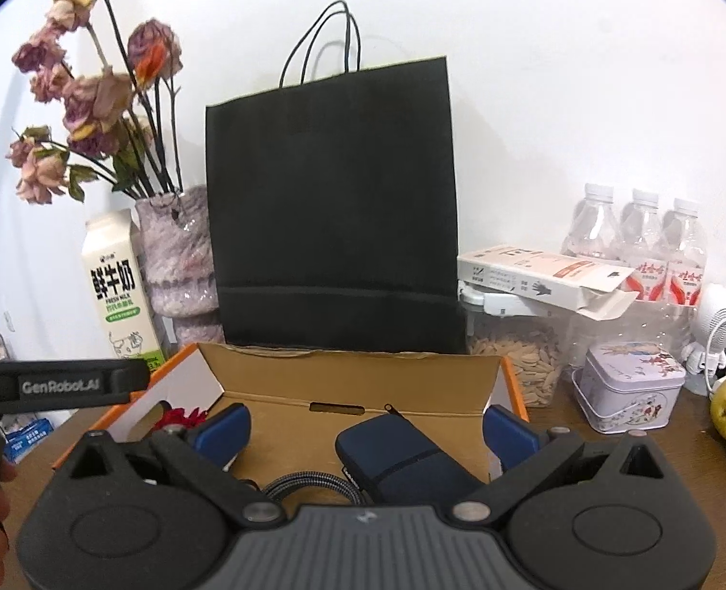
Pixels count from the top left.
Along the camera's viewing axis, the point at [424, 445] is 25.6cm out.
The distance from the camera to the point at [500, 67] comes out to 31.4cm.
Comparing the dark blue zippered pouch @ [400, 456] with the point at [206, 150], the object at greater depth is the point at [206, 150].
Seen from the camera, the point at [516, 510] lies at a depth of 5.5cm.
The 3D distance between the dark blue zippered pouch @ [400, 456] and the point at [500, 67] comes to 39.8cm.
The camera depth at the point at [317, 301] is 33.8cm.
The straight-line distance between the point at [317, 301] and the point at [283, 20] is 36.6cm.
